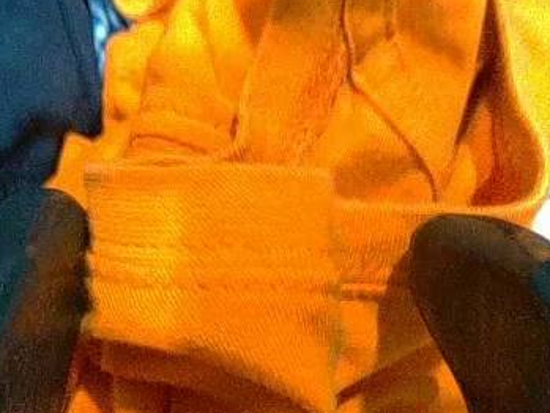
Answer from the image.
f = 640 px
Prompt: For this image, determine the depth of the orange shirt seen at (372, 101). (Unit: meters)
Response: 0.116 metres

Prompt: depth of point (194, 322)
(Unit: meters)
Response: 0.088 metres

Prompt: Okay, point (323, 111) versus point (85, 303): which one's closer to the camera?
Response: point (85, 303)

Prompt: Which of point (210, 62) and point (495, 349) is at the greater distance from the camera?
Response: point (210, 62)

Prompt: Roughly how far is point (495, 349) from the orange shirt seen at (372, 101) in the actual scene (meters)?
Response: 0.050 metres

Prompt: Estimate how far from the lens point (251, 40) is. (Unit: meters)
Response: 0.120 metres

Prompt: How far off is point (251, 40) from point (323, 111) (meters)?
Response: 0.020 metres

